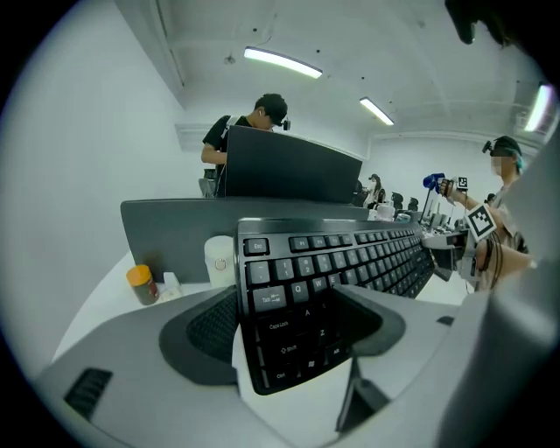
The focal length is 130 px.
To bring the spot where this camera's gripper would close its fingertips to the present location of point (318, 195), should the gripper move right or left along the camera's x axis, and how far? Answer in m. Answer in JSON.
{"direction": "right", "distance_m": 0.160}

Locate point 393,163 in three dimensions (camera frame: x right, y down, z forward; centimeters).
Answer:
(312.8, -163.7, 281.1)

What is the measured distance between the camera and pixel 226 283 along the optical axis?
10.76 inches

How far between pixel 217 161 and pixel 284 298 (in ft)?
2.867

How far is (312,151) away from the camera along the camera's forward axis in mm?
455

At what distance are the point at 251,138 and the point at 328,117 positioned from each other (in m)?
3.615

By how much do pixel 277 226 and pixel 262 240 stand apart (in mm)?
18

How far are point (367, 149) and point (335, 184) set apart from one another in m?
4.357

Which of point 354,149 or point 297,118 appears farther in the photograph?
point 354,149

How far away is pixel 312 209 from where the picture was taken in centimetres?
37.5

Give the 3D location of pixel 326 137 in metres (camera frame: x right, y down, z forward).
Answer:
(1.190, -2.171, 2.948)

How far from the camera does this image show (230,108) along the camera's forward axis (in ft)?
7.011

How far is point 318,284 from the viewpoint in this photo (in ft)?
0.335

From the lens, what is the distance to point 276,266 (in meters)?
0.102

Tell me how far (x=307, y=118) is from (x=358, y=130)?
170.8 centimetres

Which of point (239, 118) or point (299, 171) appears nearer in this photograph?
point (299, 171)

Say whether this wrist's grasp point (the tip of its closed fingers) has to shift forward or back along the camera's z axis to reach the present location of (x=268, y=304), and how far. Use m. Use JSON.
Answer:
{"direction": "back", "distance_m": 0.020}

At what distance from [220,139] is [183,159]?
7.645 ft

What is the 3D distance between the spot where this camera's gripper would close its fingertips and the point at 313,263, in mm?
27

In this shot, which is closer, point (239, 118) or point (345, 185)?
point (345, 185)

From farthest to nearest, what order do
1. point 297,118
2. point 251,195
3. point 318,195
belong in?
point 297,118, point 318,195, point 251,195

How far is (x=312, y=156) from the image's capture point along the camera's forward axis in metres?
0.464

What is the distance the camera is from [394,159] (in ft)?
9.107

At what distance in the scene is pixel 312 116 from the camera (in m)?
2.637

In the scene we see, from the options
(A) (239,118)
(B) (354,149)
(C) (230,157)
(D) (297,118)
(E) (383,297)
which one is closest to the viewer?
(E) (383,297)

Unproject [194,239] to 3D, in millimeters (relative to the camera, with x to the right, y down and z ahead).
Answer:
(-206, 41, 282)

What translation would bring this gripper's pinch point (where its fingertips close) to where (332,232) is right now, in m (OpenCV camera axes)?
(0.042, -0.043, 0.014)
